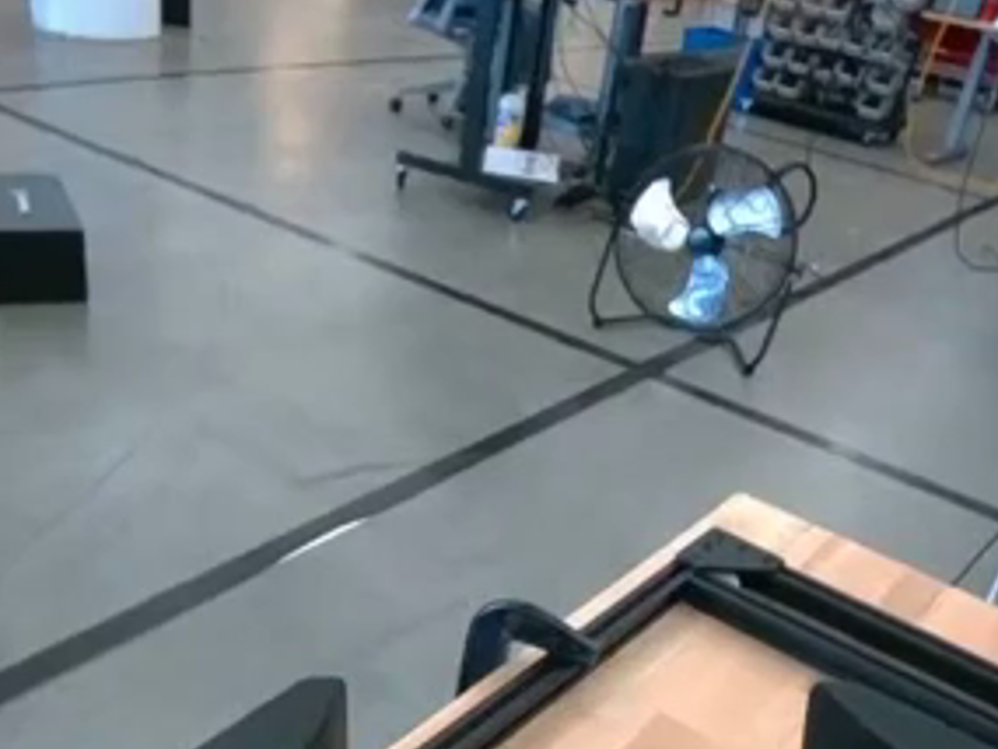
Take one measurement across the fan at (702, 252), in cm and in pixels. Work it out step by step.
Actual span ≈ 60.4 cm
Edges: (677, 328), (737, 149)
Span in pixels = sqrt((737 - 677)^2 + (328 - 149)^2) = 189 px
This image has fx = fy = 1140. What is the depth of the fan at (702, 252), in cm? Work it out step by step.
Depth = focal length * actual span / span in pixels = 1140 * 60.4 / 189 = 364.3 cm
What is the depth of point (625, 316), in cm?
358.9
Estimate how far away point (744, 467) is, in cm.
285.7
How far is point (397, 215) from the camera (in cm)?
415.4
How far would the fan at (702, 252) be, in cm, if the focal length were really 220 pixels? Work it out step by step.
Depth = focal length * actual span / span in pixels = 220 * 60.4 / 189 = 70.3 cm
